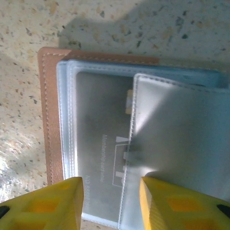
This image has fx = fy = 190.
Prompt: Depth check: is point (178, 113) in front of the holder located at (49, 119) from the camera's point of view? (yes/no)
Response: yes

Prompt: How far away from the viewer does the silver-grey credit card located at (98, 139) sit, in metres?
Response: approx. 0.091 m

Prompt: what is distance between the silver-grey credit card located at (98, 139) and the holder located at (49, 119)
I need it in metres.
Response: approx. 0.037 m

